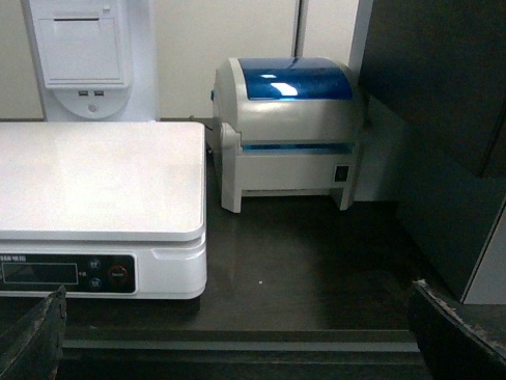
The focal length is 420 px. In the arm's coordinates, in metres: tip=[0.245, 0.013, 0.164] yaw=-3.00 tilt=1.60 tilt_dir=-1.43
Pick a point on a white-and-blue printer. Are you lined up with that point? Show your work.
White-and-blue printer: pixel (289, 128)
Going straight down, the gripper lands: below the image
Gap right in the image ≈ 0.101 m
Gap up in the image ≈ 0.399 m
Image right, in the arm's axes = (cos(yaw), sin(yaw)) = (cos(-3.00), sin(-3.00)) = (-0.990, -0.141)
Image up, in the arm's axes = (-sin(yaw), cos(yaw)) = (0.141, -0.990)
Move = gap right × image right + gap up × image up = 0.101 × (-0.990, -0.141) + 0.399 × (0.141, -0.990) = (-0.044, -0.409) m
Goal = tip + move = (0.245, 0.013) + (-0.044, -0.409) = (0.201, -0.396) m
Distance to move = √((-0.044)² + (-0.409)²) = 0.411 m
Lined up (within 0.02 m)? 0.411 ≥ 0.02, so no
